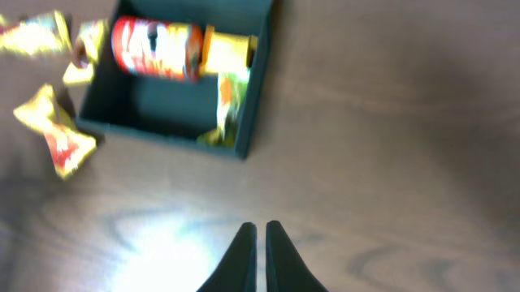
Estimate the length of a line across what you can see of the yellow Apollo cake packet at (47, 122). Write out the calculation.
True span ≈ 11.7 cm
Opposite edges: (30, 100), (81, 163)
Span in pixels = √((81 - 30)² + (163 - 100)²) = 81 px
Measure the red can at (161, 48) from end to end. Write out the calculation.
True span ≈ 11.1 cm
Opposite edges: (111, 42), (200, 54)
Span in pixels = √((200 - 111)² + (54 - 42)²) = 90 px
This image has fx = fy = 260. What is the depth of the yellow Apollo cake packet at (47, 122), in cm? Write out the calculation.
Distance from the camera = focal length × true span / span in pixels = 260 × 11.7 / 81 = 37.6 cm
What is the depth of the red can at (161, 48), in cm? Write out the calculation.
Distance from the camera = focal length × true span / span in pixels = 260 × 11.1 / 90 = 32.1 cm
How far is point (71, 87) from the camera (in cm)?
40.3
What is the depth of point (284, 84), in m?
0.383
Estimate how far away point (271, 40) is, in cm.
39.2
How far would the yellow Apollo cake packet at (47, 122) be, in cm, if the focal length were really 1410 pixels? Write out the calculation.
Distance from the camera = focal length × true span / span in pixels = 1410 × 11.7 / 81 = 203.7 cm
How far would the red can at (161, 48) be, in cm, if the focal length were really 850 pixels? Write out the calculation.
Distance from the camera = focal length × true span / span in pixels = 850 × 11.1 / 90 = 104.8 cm
